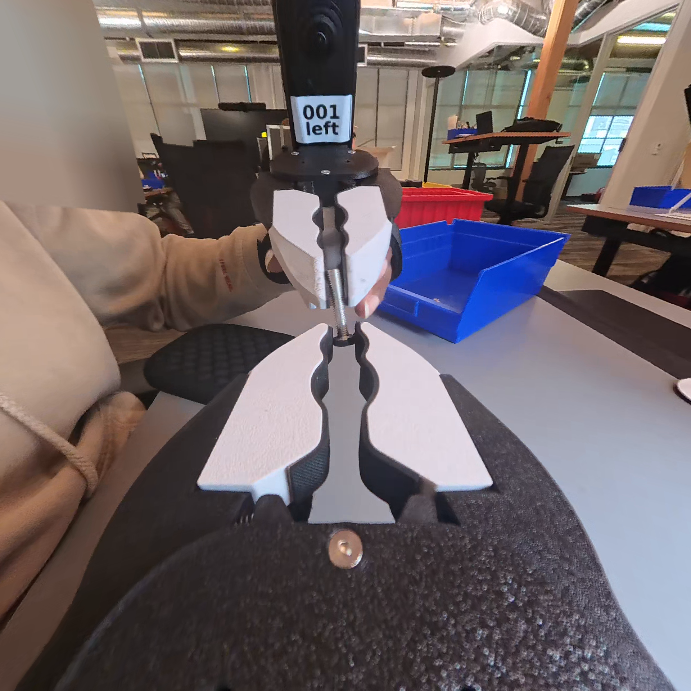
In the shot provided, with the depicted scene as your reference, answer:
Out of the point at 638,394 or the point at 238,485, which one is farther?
the point at 638,394

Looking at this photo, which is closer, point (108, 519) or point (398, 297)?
point (108, 519)

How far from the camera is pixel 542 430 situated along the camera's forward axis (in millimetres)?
257

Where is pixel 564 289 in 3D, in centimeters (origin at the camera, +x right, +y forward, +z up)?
(40.9, 54.1, 10.5)

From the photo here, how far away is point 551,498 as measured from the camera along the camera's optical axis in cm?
6.1

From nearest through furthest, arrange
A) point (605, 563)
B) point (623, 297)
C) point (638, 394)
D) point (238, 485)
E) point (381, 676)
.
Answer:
point (381, 676)
point (238, 485)
point (605, 563)
point (638, 394)
point (623, 297)

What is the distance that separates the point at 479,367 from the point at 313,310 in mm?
260

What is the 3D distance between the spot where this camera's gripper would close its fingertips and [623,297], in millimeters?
616

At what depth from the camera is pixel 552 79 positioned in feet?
10.998

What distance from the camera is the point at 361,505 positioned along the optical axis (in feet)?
0.665

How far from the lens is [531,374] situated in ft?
1.069

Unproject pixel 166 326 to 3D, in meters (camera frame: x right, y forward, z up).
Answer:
(-0.246, 0.398, 0.025)

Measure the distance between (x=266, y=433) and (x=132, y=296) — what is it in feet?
1.178

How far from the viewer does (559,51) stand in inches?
126.91

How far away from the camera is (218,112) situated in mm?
4731

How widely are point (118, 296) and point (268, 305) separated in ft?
0.669

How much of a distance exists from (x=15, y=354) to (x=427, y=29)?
6.773m

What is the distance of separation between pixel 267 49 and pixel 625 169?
5.819 m

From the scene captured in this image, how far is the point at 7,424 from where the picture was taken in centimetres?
16.9

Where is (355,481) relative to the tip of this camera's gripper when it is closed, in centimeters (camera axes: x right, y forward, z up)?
(0.7, 7.3, -11.1)

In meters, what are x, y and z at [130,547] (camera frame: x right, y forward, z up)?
(-0.039, 0.053, -0.037)

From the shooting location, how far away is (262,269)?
299 millimetres

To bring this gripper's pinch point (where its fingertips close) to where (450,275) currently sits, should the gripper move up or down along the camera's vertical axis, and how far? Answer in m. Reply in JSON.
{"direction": "up", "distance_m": 0.135}

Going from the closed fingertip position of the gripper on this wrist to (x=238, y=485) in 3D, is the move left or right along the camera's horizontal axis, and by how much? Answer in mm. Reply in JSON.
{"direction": "left", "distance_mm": 23}

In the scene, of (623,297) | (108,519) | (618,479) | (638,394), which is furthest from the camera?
(623,297)

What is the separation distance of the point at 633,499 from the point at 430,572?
257 millimetres

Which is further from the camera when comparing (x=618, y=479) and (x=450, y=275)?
(x=450, y=275)
